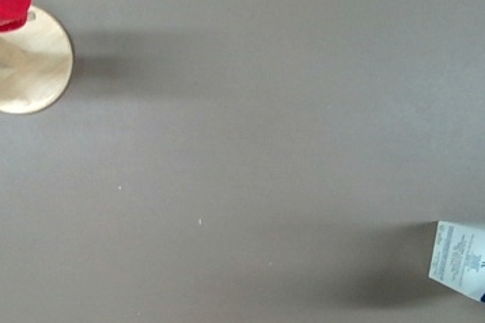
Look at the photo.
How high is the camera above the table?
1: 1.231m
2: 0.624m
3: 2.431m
2: 0.624m
